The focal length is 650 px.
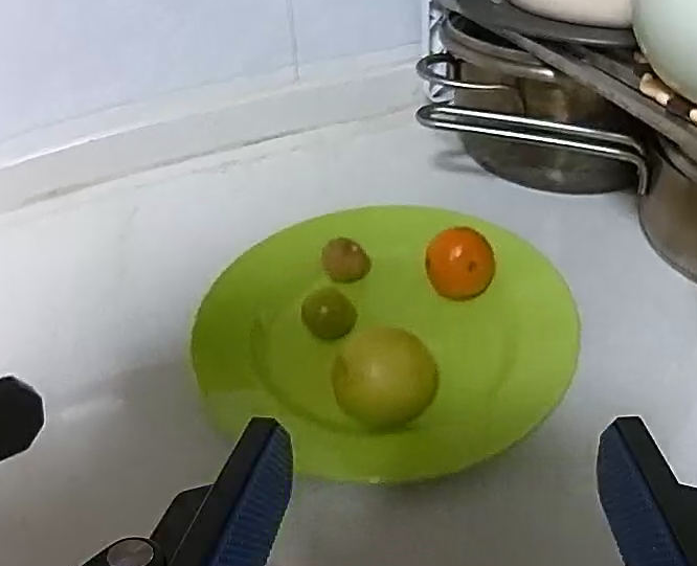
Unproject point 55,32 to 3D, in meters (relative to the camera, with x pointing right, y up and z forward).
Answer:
(-0.257, 0.206, 0.482)

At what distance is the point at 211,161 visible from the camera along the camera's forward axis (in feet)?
1.860

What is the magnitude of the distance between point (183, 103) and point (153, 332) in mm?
249

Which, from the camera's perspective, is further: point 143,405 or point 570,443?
point 143,405

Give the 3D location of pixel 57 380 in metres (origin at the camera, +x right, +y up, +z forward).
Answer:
(-0.184, -0.061, 0.372)

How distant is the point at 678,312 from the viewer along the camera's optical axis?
1.198 feet

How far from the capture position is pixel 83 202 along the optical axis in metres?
0.536

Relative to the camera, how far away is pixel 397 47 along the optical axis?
0.591m

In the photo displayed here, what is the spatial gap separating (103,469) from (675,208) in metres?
0.376

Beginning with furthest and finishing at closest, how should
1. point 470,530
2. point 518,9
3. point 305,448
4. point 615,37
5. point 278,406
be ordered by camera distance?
point 518,9 → point 615,37 → point 278,406 → point 305,448 → point 470,530

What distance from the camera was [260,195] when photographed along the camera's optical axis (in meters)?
0.516

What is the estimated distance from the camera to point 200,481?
1.015ft

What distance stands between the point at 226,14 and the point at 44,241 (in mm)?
247

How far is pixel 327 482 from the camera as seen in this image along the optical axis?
0.303m

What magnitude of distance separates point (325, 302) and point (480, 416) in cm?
11.0

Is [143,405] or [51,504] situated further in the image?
[143,405]

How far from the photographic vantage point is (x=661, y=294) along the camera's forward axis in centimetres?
38.0

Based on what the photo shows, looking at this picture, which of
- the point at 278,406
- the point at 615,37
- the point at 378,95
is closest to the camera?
the point at 278,406

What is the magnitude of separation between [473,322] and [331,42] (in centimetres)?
32.8

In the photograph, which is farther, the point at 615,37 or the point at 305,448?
the point at 615,37

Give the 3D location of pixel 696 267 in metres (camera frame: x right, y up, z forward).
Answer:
(0.224, 0.009, 0.375)

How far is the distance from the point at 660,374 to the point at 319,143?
36.4cm

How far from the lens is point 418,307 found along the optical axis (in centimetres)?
38.9
